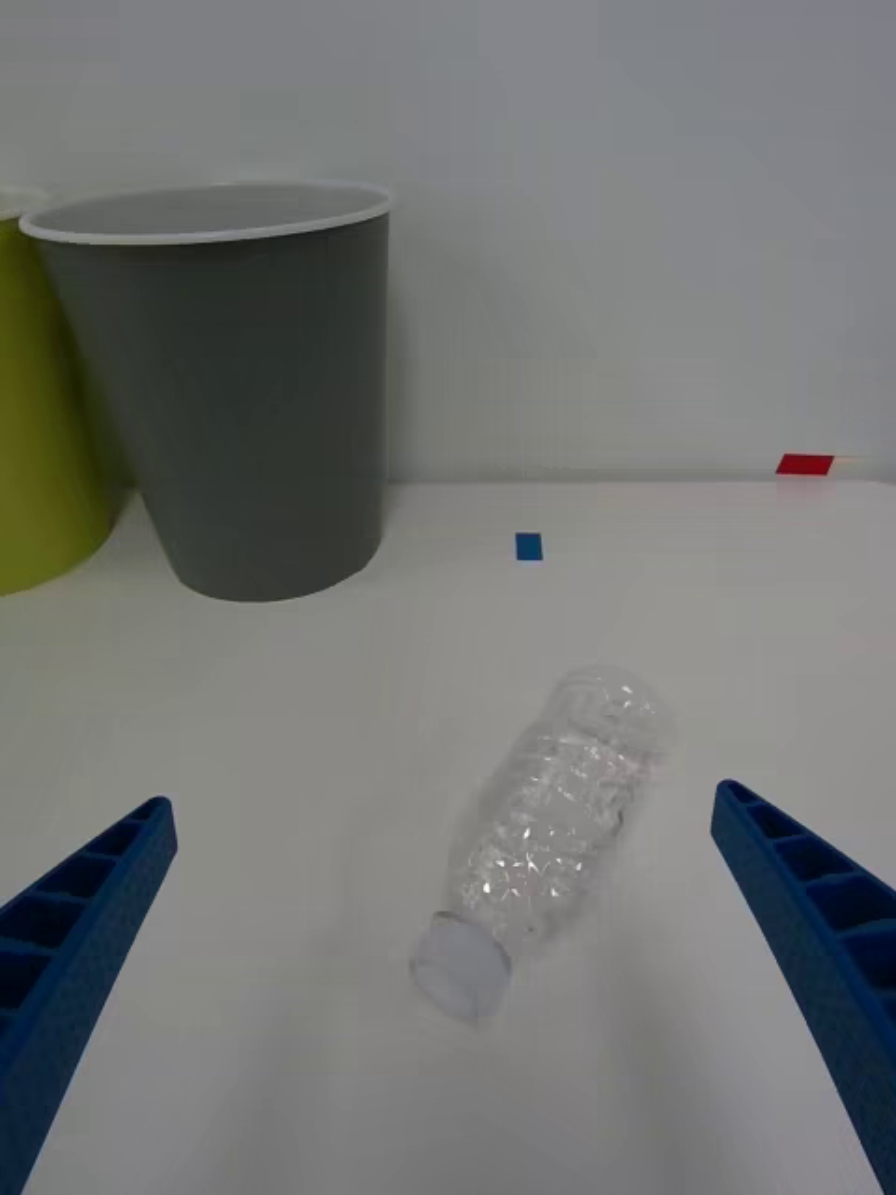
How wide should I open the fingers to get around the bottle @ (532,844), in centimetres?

approximately 6.2cm

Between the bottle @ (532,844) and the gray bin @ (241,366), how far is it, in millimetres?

approximately 286mm

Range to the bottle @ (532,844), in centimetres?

approximately 33.8cm

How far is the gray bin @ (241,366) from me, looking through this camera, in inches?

approximately 15.4in

